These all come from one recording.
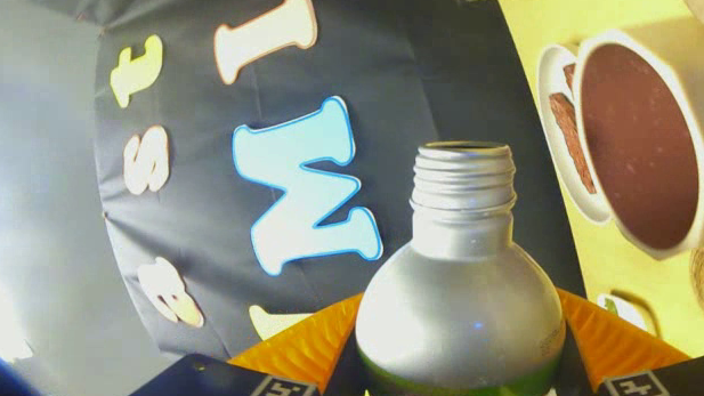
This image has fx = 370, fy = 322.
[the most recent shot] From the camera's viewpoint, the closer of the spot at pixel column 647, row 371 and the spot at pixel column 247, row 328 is the spot at pixel column 647, row 371.
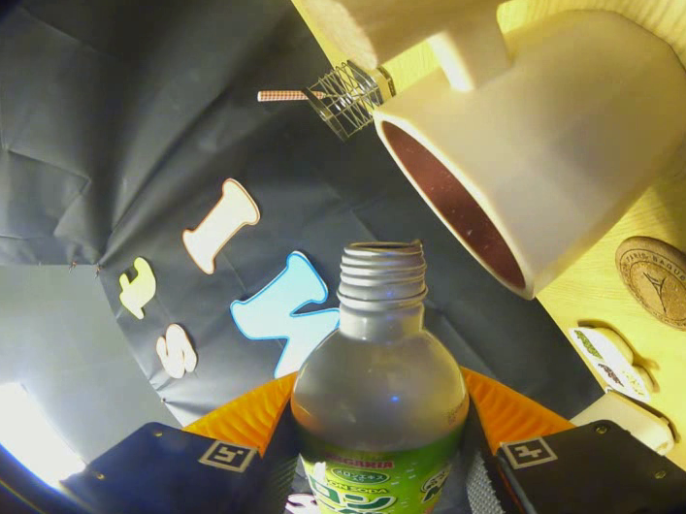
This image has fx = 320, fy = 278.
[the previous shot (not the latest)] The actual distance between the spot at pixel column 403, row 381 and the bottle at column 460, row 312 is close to 1.2 inches.
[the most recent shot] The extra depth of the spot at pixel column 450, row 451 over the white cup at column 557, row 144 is 1.7 inches.
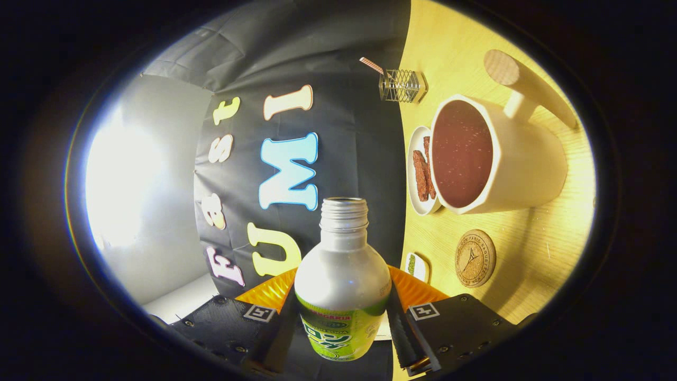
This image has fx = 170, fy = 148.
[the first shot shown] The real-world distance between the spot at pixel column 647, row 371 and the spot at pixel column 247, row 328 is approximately 35.9 inches.
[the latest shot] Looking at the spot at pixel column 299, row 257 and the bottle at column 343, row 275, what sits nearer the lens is the bottle at column 343, row 275.
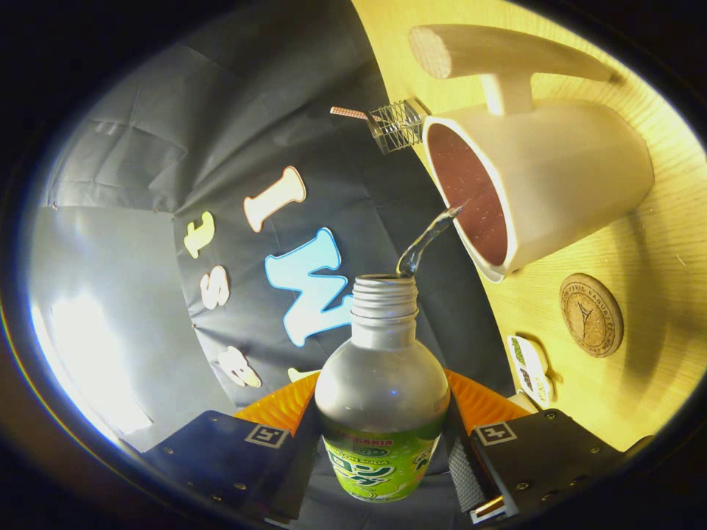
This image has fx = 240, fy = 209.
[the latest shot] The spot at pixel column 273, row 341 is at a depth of 31.6 inches.
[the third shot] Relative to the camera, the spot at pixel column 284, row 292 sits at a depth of 3.7 inches.
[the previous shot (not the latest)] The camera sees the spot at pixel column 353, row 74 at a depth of 24.8 inches.
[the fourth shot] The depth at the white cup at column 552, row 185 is 1.9 inches.
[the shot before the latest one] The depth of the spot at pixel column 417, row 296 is 3.3 inches.
